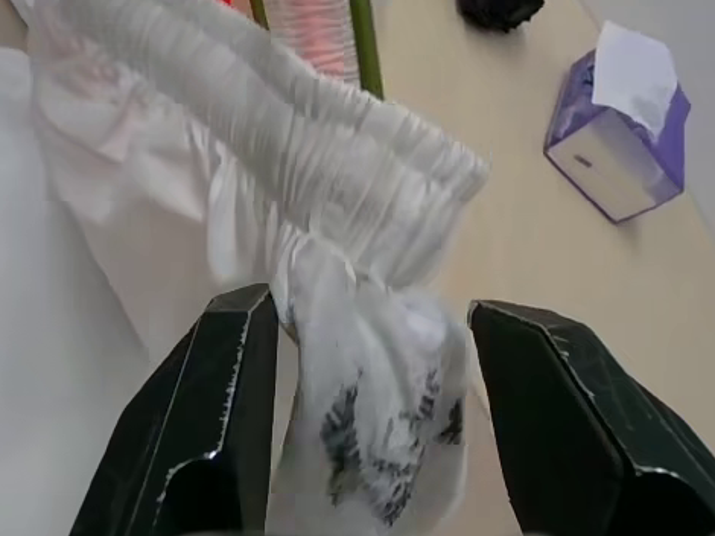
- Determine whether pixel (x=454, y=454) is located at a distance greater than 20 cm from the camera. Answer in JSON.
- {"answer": false}
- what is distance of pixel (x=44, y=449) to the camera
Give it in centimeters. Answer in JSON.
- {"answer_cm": 20.4}
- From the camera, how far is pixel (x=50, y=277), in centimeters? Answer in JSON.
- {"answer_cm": 22.0}
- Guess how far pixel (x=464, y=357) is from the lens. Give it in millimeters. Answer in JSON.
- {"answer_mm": 98}
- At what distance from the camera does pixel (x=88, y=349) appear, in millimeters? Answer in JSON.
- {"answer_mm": 220}
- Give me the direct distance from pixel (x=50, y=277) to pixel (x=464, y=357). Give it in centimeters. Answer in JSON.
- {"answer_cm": 18.0}
